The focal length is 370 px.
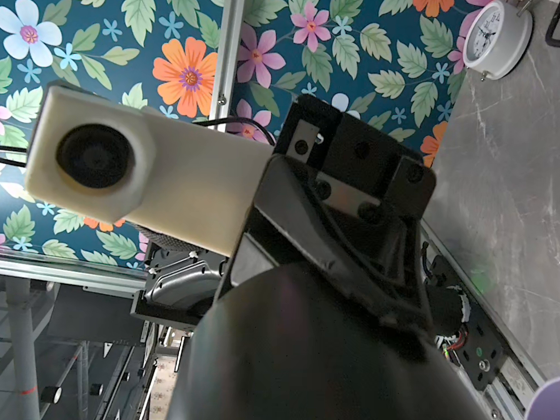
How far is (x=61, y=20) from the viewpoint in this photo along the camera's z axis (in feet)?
2.16

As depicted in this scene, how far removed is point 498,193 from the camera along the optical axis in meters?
0.47

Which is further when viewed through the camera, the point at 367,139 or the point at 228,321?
the point at 367,139

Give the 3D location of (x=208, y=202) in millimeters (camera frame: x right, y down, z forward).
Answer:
(-28, -3, 162)

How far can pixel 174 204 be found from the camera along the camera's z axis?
0.512ft

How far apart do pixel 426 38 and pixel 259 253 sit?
655 mm

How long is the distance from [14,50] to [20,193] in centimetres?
23.5

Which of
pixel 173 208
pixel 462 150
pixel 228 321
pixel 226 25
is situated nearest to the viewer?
pixel 228 321

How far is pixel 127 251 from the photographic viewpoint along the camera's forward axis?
0.82m

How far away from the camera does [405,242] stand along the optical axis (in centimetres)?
13.5

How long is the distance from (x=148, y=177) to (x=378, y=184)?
0.09 meters

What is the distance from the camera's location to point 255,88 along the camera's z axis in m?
0.69

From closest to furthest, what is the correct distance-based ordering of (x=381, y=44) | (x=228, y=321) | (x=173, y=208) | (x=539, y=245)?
(x=228, y=321) < (x=173, y=208) < (x=539, y=245) < (x=381, y=44)

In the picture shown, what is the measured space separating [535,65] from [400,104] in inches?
10.89

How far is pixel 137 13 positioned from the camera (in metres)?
0.65

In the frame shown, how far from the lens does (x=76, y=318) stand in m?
0.94

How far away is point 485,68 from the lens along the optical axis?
48.9cm

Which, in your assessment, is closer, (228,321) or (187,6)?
(228,321)

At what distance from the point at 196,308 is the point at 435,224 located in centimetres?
40.0

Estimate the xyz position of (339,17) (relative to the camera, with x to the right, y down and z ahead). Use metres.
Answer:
(0.106, -0.306, 0.648)

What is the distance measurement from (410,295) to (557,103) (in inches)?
16.67

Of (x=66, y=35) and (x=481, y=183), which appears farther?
(x=66, y=35)

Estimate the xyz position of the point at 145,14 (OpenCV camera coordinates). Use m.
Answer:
(-0.206, -0.290, 0.649)
